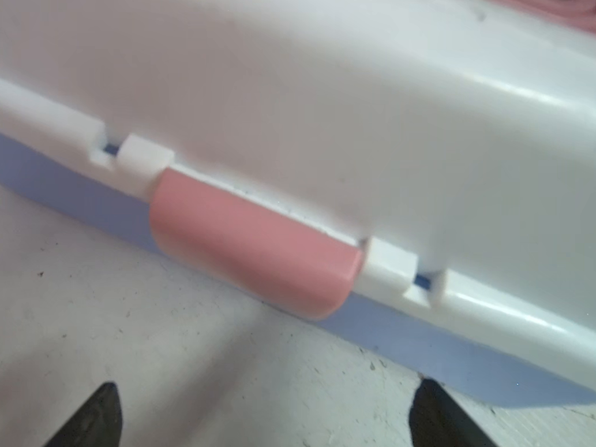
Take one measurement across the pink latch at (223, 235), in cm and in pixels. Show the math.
Real size ≈ 4.5 cm
Edge pixels: (149, 203), (350, 291)
Apparent size = √((350 - 149)² + (291 - 203)²) = 219 px
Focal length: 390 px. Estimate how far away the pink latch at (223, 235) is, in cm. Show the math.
Depth = focal length × real size / apparent size = 390 × 4.5 / 219 = 8.0 cm
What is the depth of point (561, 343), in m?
0.081
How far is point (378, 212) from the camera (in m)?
0.078
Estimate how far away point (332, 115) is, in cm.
6.7
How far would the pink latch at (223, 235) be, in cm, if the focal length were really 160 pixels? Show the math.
Depth = focal length × real size / apparent size = 160 × 4.5 / 219 = 3.3 cm
